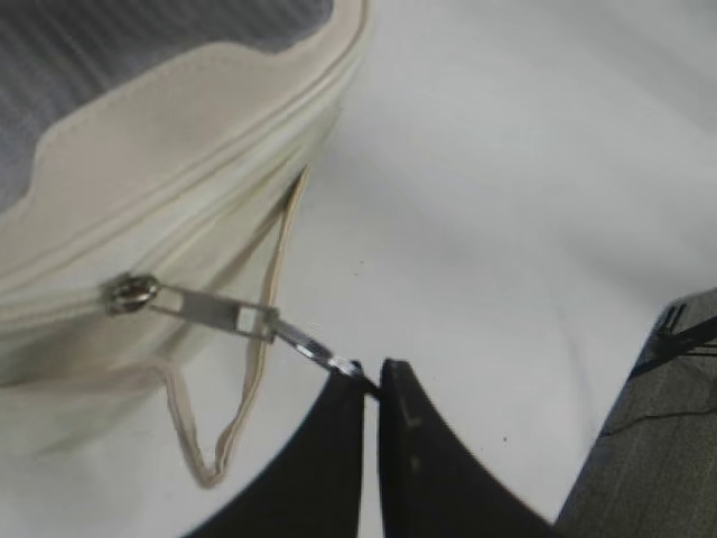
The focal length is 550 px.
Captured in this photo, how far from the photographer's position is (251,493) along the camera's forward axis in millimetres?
71

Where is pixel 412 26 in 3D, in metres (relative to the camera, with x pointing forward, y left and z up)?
(0.289, -0.027, 0.119)

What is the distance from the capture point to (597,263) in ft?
0.884

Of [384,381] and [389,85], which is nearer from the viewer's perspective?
[384,381]

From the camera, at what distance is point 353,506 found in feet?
0.232

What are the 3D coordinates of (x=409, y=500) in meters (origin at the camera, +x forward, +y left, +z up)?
(0.070, -0.006, -0.031)

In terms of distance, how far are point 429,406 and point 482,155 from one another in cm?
19.5

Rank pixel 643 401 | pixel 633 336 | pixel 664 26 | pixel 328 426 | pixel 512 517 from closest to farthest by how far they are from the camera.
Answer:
pixel 512 517 < pixel 328 426 < pixel 633 336 < pixel 664 26 < pixel 643 401

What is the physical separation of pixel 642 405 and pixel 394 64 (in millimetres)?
952

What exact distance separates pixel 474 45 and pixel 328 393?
24.6 centimetres

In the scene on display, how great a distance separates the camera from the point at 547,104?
0.300 m

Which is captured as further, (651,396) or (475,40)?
(651,396)

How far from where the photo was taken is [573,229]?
27.4 centimetres

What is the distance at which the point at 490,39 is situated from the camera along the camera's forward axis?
300mm

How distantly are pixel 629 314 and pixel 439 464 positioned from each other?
0.216m

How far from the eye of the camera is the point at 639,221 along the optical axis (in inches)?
11.49

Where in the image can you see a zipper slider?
(132, 295)

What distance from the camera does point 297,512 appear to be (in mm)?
66
